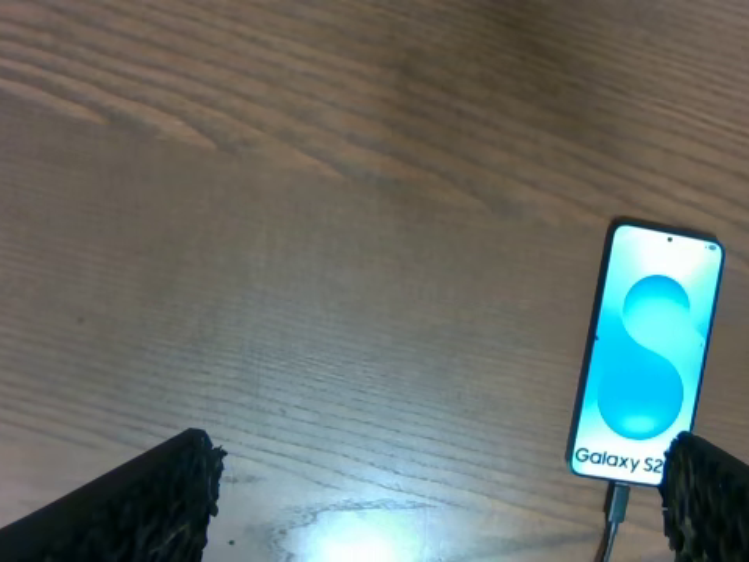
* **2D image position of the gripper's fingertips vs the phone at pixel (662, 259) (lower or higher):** lower
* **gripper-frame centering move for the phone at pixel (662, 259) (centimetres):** 13 right and 5 down
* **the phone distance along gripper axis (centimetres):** 21
